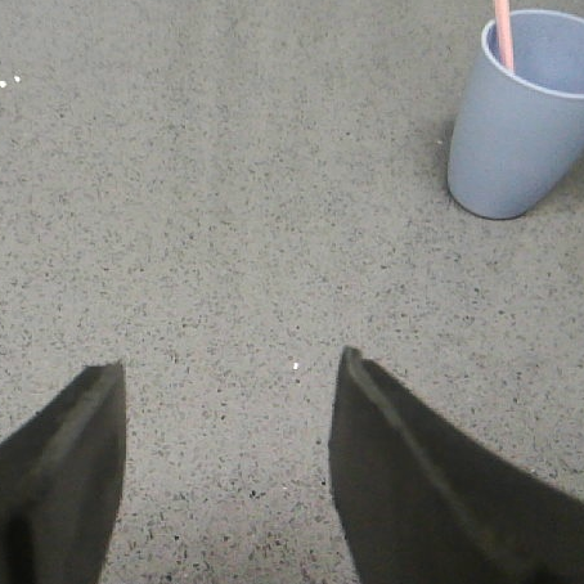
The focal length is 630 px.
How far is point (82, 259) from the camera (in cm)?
37.4
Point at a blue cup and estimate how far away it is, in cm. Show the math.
Location: (526, 122)
Opposite edges: (472, 70), (580, 152)
Size in pixels = √((580 − 472)² + (152 − 70)²) = 136 px
True size ≈ 7.3 cm
Distance = focal length × true size / size in pixels = 630 × 7.3 / 136 = 33.8 cm
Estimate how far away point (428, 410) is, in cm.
9.6
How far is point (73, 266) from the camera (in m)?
0.370
